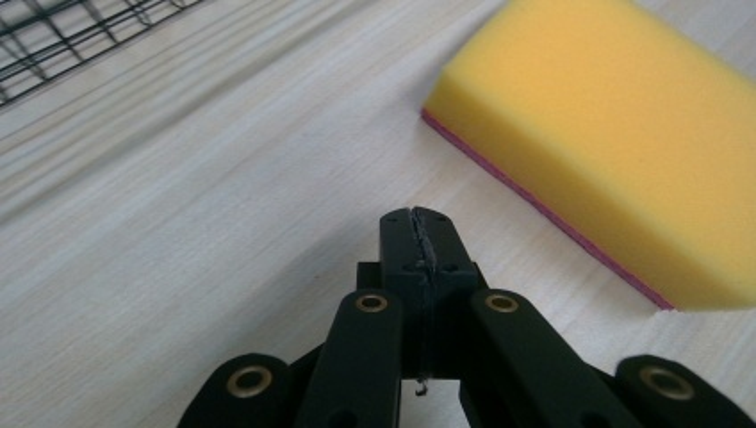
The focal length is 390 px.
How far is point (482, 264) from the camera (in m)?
0.134
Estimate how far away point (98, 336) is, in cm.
11.6
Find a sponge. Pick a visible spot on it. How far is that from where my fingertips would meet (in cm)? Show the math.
Where the fingertips would meet: at (411, 239), depth ≈ 11.4 cm
Sponge: at (591, 107), depth ≈ 12.1 cm
Forward = object depth − fingertip depth = 12.1 − 11.4 = 0.7 cm
Right of the fingertips ≈ 5.7 cm
Down from the fingertips ≈ -4.1 cm
Total distance = √(forward² + right² + down²) = √(0.7² + 5.7² + (-4.1)²) = 7.1 cm
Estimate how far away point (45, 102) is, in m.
0.133
